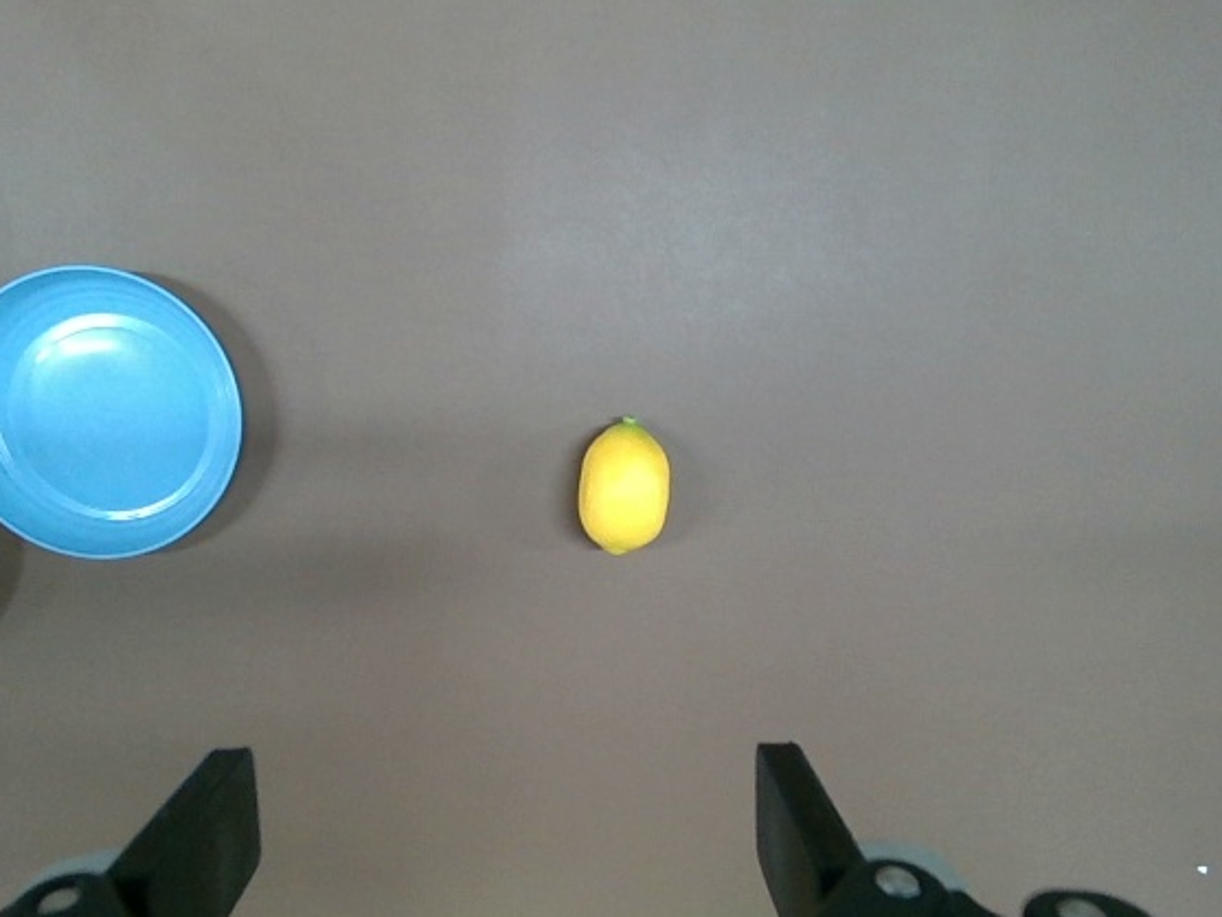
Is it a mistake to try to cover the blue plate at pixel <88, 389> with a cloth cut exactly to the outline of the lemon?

Yes.

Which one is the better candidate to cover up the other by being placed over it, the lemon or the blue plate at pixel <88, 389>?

The blue plate.

